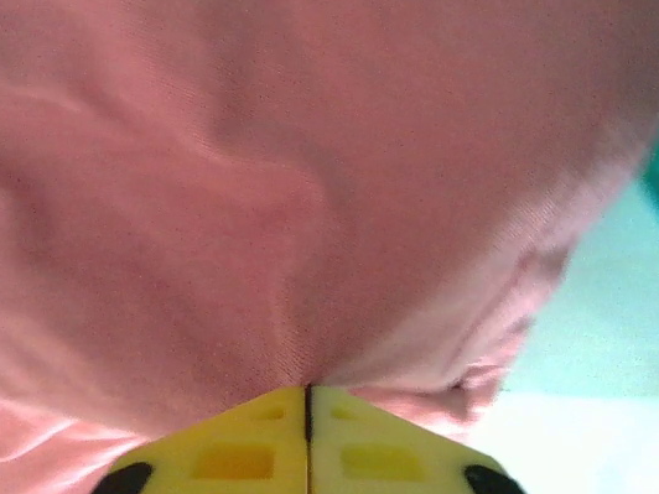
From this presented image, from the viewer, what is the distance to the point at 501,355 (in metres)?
0.191

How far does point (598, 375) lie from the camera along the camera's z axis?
0.691 ft

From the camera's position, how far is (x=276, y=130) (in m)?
0.129

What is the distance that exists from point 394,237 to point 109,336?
0.312 ft

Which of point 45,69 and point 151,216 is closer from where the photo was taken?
point 45,69

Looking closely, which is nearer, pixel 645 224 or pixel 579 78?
pixel 579 78

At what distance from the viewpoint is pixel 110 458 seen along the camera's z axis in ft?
0.628

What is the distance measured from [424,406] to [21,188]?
15.1cm

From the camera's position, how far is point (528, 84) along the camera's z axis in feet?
0.431

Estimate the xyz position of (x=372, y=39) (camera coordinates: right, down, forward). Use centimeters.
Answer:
(1.1, -5.4, 12.5)

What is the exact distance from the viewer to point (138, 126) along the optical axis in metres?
0.128

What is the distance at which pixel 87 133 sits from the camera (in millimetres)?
129

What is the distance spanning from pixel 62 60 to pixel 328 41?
6.9 cm

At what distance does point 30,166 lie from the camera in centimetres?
13.3

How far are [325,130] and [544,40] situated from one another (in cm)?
6.2

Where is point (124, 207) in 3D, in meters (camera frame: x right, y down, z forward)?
(-0.061, -0.012, 0.141)

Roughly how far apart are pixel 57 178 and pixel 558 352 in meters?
0.193

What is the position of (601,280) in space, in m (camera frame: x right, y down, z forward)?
(0.101, 0.012, 0.186)

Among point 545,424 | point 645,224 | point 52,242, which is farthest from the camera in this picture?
point 545,424

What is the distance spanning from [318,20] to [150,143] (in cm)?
5.5

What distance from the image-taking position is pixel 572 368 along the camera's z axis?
207mm

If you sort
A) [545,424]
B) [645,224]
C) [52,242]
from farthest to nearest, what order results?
[545,424], [645,224], [52,242]
